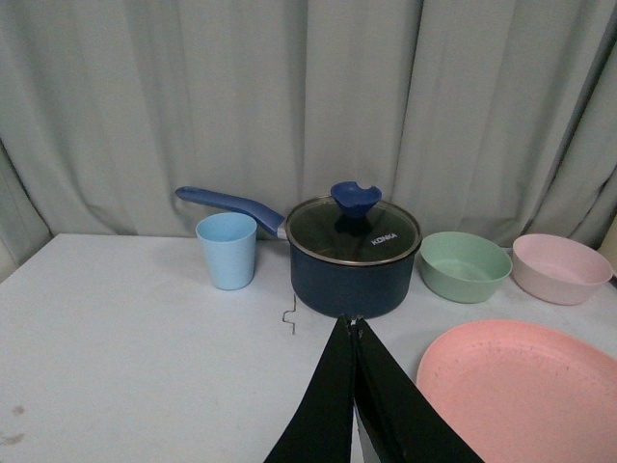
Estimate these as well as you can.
What's the range from the camera to the point at x=159, y=68? Measure in centimeters.
Answer: 46.2 cm
Report the depth value at the point at x=45, y=310. Measure in centimeters.
Answer: 48.1 cm
Looking at this photo, is the point at x=61, y=91 or the point at x=541, y=269 farther from where the picture was taken?
Answer: The point at x=541, y=269
Measure how far the point at x=541, y=269 and the point at x=88, y=362 are from each other. Measure in centimeters.
Answer: 61.6 cm
